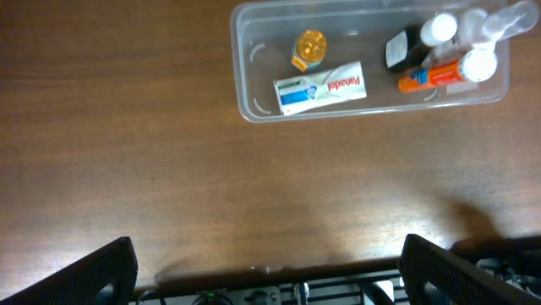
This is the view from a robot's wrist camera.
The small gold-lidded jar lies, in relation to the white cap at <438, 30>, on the left side of it in the image.
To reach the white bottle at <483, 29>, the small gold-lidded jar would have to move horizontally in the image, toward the right.
